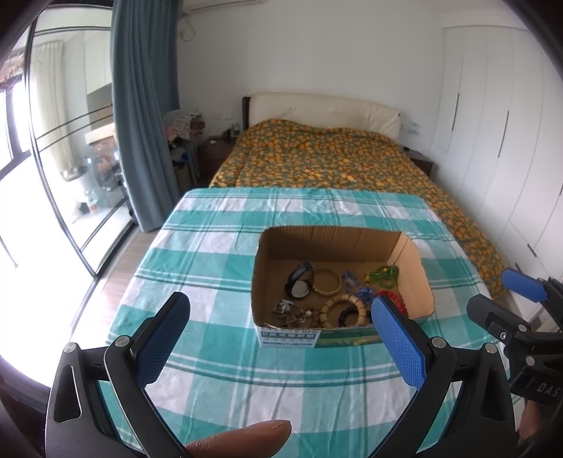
**the depth at the point at (250, 51)?
Options: 5.5ft | 3.2ft | 9.6ft | 1.8ft**
5.5ft

**what is the distance from camera to the point at (149, 181) minus the distance to the point at (417, 262)
Options: 3.8ft | 2.5ft**
3.8ft

**checking depth order, the point at (351, 184) or the point at (400, 390) nearer the camera?
Options: the point at (351, 184) | the point at (400, 390)**
the point at (400, 390)

